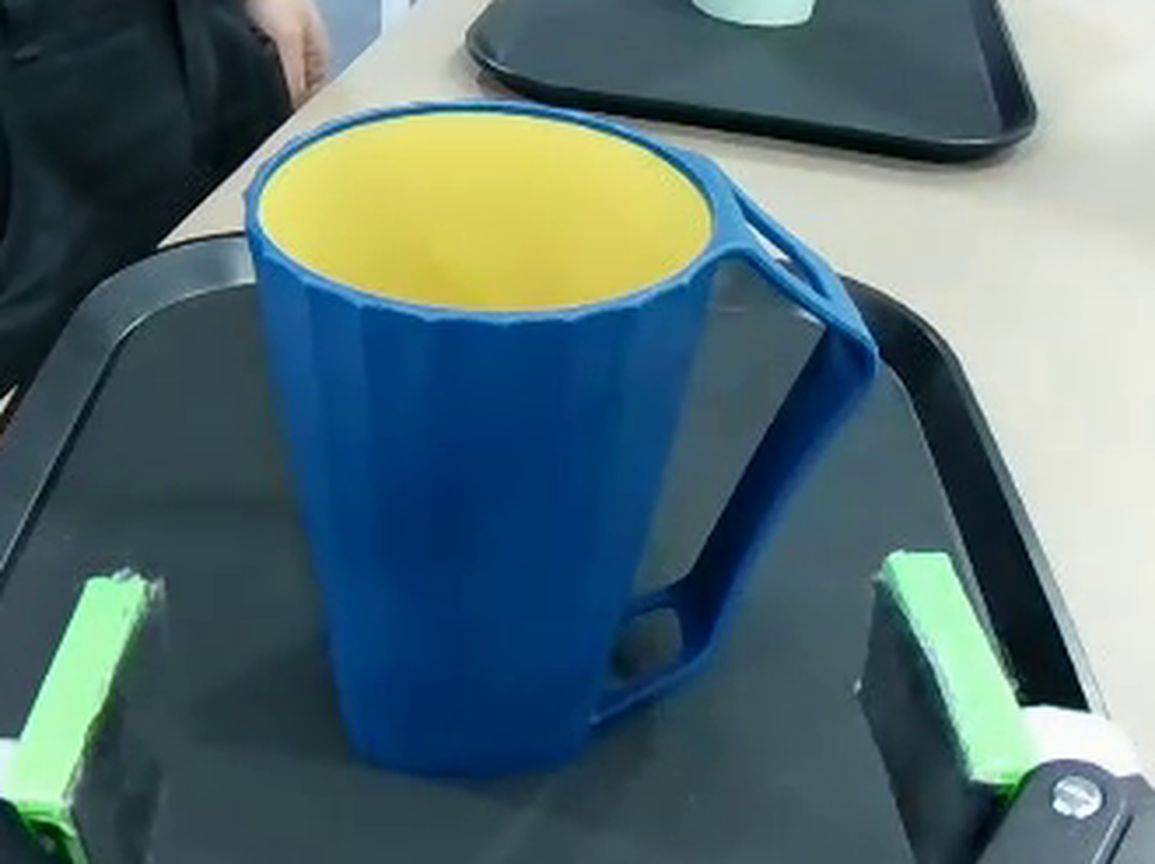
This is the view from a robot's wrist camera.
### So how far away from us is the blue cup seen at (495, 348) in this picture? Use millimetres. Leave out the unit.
169

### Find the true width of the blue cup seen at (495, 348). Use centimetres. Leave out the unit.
10.1

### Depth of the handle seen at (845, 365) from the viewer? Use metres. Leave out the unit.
0.213

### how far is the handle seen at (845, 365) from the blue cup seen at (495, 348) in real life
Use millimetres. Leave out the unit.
74

